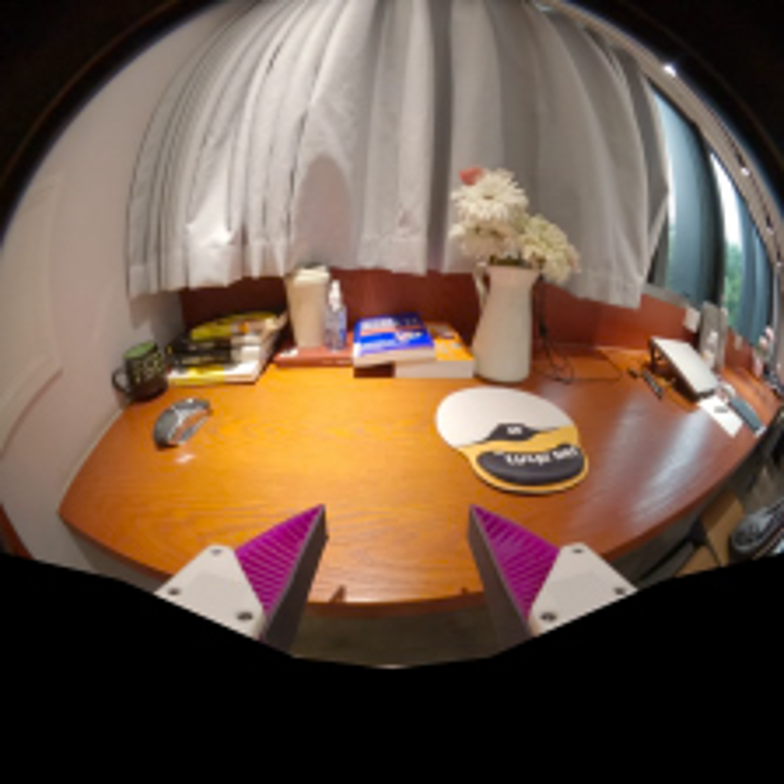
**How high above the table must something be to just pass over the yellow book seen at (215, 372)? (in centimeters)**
roughly 2.9 centimetres

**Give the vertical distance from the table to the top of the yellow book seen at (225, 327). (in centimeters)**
roughly 9.9 centimetres

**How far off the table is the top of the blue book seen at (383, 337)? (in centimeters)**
roughly 6.3 centimetres

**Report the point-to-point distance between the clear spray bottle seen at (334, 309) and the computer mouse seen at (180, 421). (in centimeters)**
roughly 34.1 centimetres

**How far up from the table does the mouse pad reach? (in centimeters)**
roughly 2.1 centimetres

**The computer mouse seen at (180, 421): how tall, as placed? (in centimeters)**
roughly 3.5 centimetres

